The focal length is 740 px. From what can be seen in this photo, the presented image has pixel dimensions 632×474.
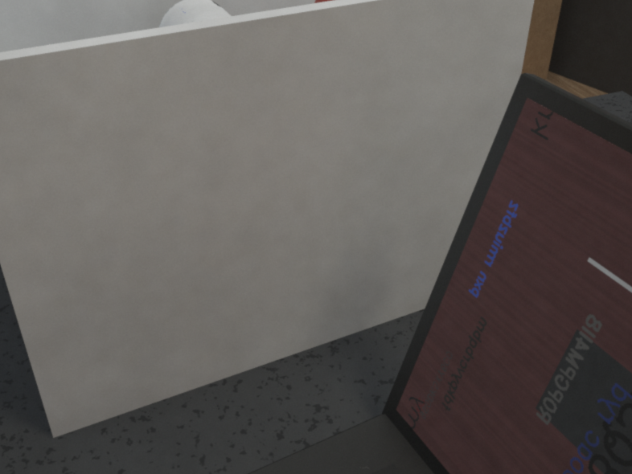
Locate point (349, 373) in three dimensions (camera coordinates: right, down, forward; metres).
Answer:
(0.021, 0.085, 0.459)

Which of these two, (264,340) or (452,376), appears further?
(264,340)

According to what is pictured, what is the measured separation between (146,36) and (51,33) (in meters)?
0.200

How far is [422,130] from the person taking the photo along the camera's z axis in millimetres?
422

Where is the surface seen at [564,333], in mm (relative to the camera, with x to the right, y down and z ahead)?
(106, 41, 315)

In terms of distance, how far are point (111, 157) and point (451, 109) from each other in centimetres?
19.4

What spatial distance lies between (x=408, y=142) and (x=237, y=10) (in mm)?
194

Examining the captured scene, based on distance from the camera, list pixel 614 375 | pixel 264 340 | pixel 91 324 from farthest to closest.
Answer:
pixel 264 340
pixel 91 324
pixel 614 375

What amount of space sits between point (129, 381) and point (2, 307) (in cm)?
14.4

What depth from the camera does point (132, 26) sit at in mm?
508

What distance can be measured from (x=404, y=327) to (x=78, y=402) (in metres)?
0.211

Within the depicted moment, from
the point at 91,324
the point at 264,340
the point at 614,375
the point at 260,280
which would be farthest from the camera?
the point at 264,340

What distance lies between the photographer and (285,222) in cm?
41.1

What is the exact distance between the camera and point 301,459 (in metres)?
0.391

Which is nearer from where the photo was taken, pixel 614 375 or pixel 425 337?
pixel 614 375

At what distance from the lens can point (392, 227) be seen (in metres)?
0.453

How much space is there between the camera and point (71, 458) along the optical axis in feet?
1.331

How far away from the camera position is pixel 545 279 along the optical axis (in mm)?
323

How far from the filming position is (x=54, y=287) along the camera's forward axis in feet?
1.198

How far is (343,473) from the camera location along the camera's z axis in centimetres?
38.4

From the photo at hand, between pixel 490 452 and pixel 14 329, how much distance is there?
31.7 cm

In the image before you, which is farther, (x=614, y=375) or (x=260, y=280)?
(x=260, y=280)

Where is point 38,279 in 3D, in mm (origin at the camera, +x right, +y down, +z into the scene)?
(-135, 21, 359)
